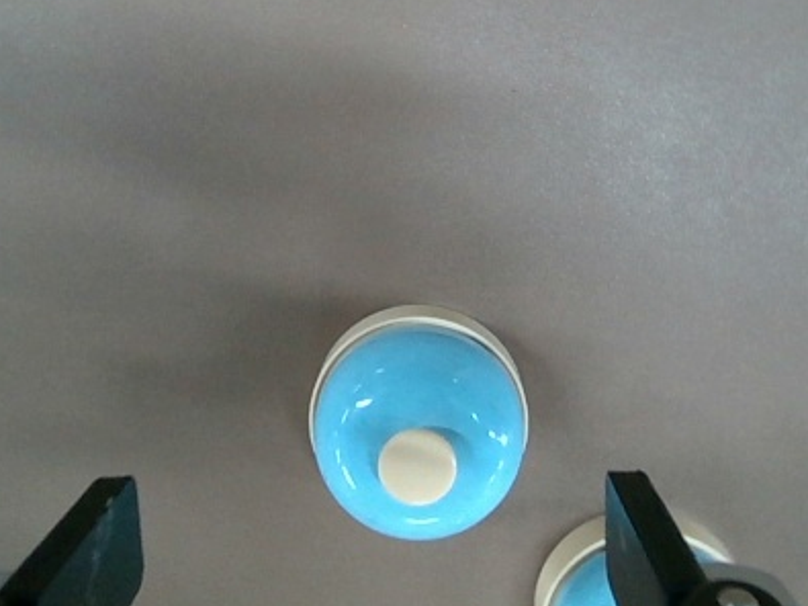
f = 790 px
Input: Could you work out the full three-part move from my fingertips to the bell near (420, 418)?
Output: right by 0.4 inches, up by 0.0 inches, forward by 1.3 inches
